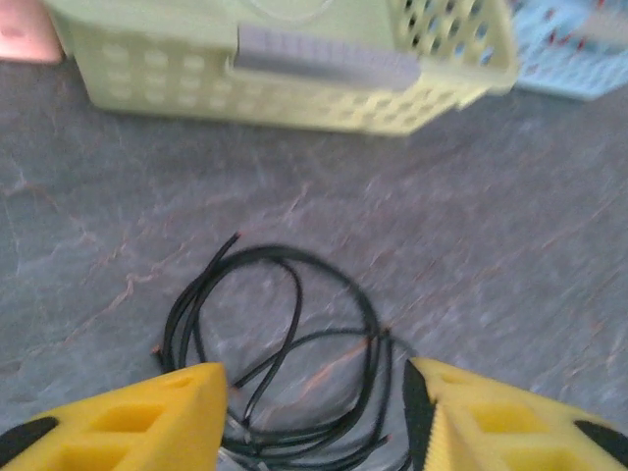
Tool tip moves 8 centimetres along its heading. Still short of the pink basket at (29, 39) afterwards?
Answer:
Yep
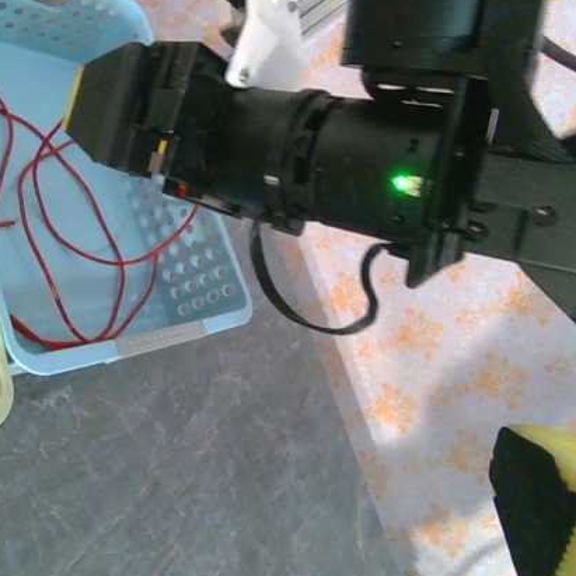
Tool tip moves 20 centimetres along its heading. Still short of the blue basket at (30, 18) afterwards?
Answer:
Yep
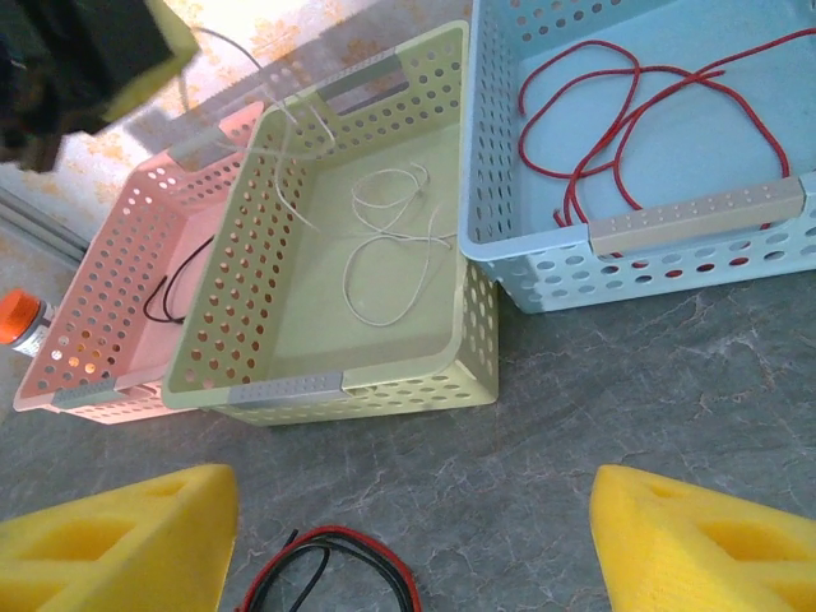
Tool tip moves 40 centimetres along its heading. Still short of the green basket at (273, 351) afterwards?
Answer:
Nope
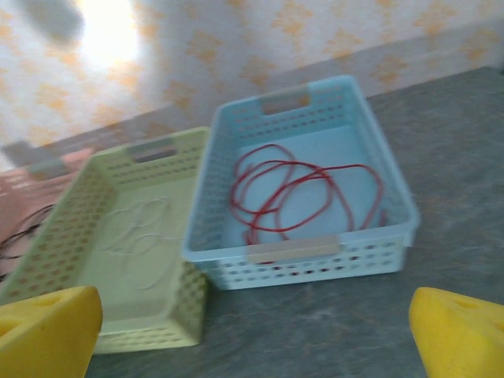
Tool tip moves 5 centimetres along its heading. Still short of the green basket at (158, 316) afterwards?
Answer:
Yep
